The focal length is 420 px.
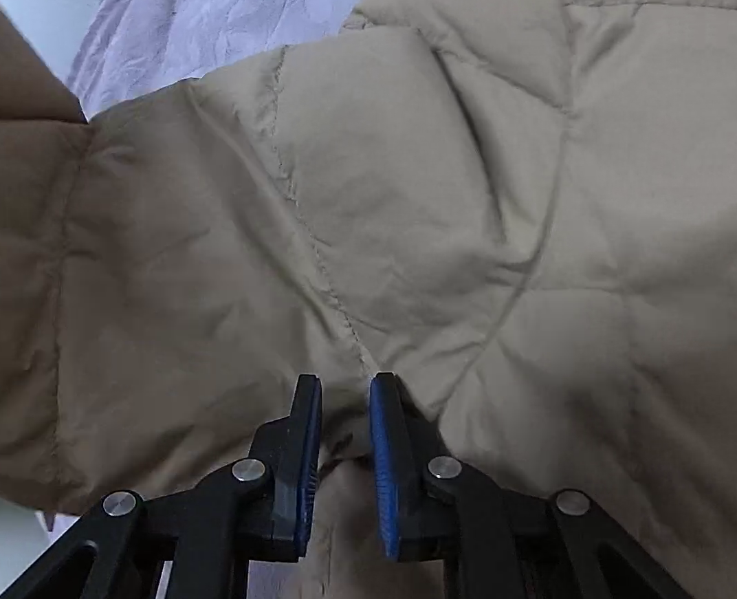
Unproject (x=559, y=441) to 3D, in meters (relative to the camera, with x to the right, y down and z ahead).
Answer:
(0.041, 0.030, 0.080)

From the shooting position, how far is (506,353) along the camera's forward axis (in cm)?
9.0

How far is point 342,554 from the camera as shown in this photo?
11.5 centimetres

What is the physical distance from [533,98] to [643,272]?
0.158ft

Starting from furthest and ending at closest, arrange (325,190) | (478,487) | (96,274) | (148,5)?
(148,5) > (96,274) > (325,190) > (478,487)

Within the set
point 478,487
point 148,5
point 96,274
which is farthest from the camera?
point 148,5

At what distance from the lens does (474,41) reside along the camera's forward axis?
96 millimetres

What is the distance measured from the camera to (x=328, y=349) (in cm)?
11.8

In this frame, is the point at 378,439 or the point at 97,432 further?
the point at 97,432

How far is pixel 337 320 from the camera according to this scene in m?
0.119

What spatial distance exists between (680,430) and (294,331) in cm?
10.3

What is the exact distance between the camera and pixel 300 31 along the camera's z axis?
0.182m

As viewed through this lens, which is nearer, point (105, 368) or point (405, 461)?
point (405, 461)

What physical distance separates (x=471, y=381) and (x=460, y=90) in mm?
73

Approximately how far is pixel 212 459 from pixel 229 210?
0.088 m

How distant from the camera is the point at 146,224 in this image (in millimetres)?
143

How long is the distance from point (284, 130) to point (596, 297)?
0.343ft

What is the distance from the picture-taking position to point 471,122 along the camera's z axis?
0.314 feet

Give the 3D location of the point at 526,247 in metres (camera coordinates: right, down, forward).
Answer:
(0.034, -0.011, 0.085)

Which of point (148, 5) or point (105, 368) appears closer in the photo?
point (105, 368)

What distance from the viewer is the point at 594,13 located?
75mm

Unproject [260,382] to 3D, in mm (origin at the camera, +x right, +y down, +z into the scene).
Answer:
(-33, 26, 126)

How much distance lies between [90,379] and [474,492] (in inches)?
5.34
